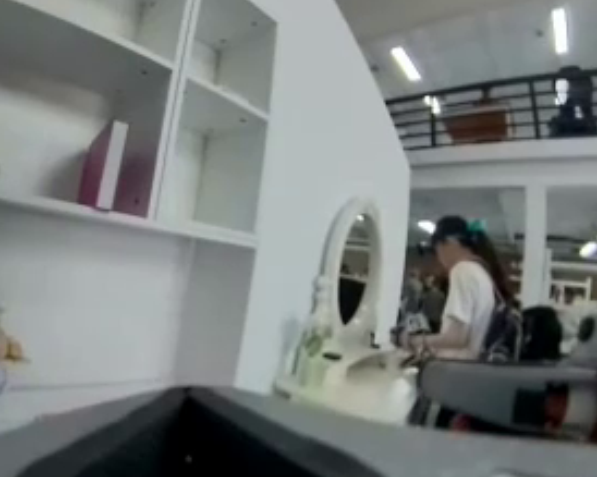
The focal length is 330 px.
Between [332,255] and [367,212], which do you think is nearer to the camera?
[332,255]

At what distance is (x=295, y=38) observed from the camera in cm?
128.0

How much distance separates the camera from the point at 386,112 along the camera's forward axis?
6.886 ft

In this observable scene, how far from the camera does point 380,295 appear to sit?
193.6cm

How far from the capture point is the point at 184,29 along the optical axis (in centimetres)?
58.6

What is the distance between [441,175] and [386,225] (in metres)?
2.14

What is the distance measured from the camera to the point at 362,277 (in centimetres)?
192.2

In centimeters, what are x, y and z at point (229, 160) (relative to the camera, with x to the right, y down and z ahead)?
(-17.5, -21.2, 86.0)

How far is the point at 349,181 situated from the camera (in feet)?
5.44

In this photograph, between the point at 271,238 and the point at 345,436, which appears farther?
the point at 271,238

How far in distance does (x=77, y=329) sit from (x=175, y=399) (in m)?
0.76

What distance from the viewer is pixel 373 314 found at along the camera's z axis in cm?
187.8

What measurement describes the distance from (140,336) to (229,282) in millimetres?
296

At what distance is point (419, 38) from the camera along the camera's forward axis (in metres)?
4.08

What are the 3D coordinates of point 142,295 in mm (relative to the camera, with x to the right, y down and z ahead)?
(-406, 159, 805)

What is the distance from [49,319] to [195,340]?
40.0 cm

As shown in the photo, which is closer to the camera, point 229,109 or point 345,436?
point 345,436

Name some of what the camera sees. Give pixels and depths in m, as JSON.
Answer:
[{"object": "dark pink book", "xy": [110, 166], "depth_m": 0.468}]
